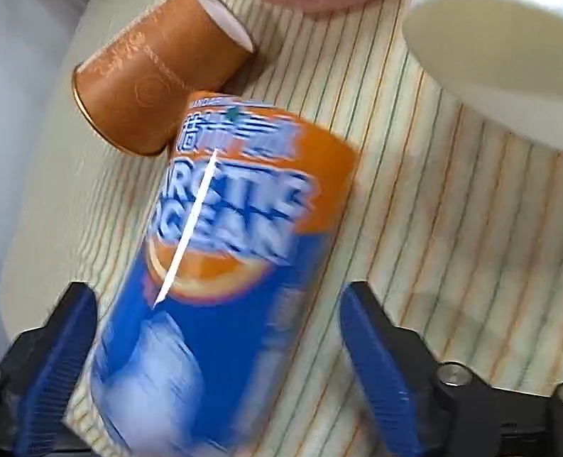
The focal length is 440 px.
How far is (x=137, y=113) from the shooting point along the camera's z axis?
20.6cm

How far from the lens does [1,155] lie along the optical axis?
1.551 feet

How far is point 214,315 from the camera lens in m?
0.124

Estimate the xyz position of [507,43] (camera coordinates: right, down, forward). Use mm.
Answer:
(50, -38, 79)

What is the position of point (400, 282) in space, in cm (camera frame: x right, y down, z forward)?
(4.0, 1.9, 14.4)

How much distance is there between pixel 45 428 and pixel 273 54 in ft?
0.636

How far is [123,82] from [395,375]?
18.2 cm

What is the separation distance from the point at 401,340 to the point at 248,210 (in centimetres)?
5.7

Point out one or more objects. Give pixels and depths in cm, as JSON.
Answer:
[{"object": "cup", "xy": [159, 72], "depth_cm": 19.4}]

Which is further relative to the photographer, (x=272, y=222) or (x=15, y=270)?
(x=15, y=270)

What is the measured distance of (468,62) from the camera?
3.89 inches

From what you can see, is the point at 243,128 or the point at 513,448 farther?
the point at 243,128

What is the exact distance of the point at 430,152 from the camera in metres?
0.146

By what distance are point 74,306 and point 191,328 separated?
0.037m

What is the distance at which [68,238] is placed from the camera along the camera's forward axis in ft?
1.041

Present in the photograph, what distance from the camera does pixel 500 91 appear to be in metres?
0.103

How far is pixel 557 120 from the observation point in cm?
9.8
